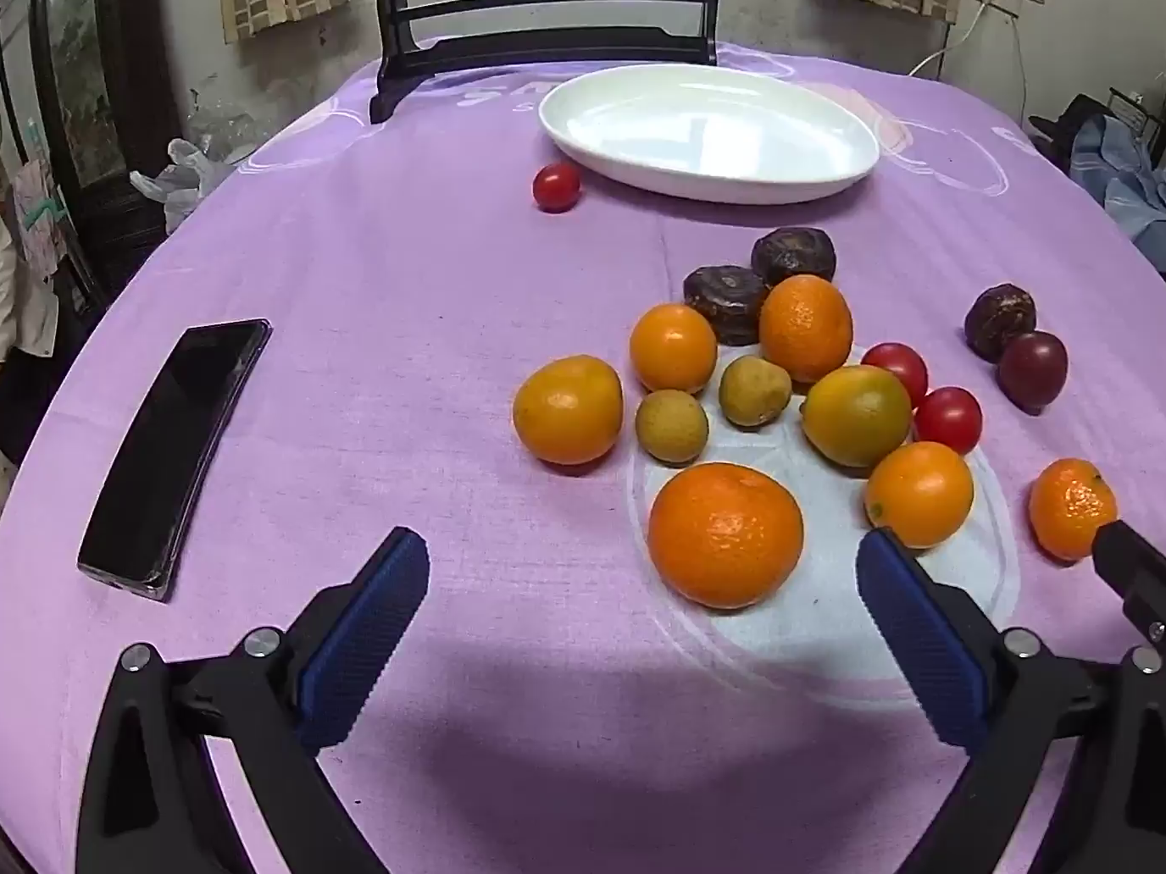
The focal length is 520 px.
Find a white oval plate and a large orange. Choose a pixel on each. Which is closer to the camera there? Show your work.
White oval plate: at (683, 130), depth ≈ 38.2 cm
Large orange: at (725, 532), depth ≈ 13.3 cm
Comparison: 13.3 < 38.2
Closer: large orange
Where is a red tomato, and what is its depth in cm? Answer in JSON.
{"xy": [946, 417], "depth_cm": 17.8}
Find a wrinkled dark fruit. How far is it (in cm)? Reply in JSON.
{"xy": [725, 295], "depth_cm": 22.1}
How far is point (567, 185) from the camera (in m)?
0.294
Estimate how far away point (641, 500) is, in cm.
17.9
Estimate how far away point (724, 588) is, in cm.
13.4
